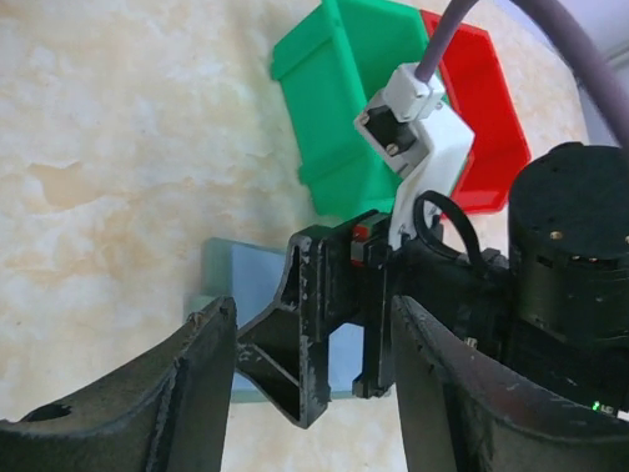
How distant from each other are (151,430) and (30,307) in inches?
9.41

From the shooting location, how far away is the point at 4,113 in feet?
0.966

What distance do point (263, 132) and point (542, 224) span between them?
0.898ft

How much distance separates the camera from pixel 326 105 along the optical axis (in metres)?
0.399

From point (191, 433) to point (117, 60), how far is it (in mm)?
315

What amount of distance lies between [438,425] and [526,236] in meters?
0.107

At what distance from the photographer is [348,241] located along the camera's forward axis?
248 mm

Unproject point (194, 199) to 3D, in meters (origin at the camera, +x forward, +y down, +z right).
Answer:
(0.358, -0.024, -0.080)

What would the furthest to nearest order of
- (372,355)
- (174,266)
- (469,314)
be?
(174,266)
(372,355)
(469,314)

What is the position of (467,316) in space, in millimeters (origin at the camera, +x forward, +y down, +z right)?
(242, 36, 69)

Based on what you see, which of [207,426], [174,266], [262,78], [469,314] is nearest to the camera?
[207,426]

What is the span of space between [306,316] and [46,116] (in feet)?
0.643

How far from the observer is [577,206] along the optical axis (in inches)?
7.02

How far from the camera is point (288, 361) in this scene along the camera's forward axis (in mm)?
274

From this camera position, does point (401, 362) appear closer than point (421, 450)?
No

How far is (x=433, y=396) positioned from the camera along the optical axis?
0.314 ft

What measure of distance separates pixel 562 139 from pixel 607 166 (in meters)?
0.684

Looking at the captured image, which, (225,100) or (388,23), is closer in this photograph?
(225,100)

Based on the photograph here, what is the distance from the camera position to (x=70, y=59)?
0.330m

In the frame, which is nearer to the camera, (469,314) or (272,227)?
(469,314)

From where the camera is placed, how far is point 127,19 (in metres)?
0.364

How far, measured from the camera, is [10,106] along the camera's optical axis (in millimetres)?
298

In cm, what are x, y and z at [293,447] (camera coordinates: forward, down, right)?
(35.2, 13.9, -1.4)
